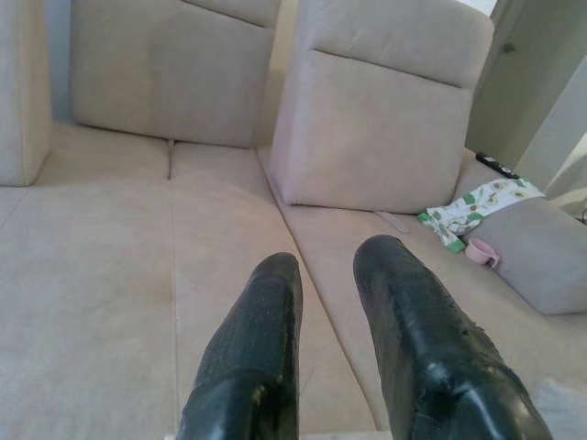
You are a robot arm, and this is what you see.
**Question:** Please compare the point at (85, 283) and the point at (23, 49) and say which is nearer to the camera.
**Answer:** point at (85, 283)

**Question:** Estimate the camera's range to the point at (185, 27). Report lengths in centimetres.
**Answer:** 104.5

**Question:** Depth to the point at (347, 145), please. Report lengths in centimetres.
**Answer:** 99.3

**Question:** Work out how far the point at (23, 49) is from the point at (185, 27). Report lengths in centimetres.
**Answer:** 46.8

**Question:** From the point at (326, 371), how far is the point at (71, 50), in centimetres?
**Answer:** 103.9

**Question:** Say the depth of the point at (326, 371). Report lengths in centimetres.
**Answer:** 59.4

